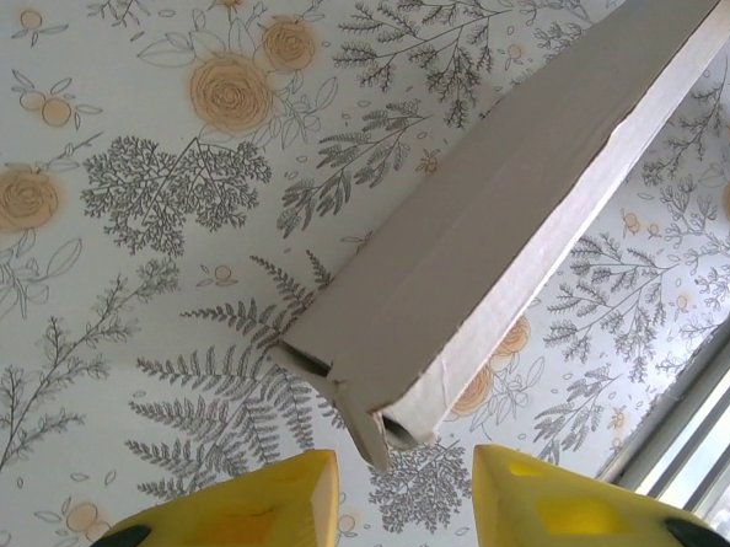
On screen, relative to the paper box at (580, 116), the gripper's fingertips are lower.
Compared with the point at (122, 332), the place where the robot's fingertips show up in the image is lower.
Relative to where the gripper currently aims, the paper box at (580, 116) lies 5.7 cm right and 5.7 cm up.
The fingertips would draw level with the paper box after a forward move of 9.5 cm.
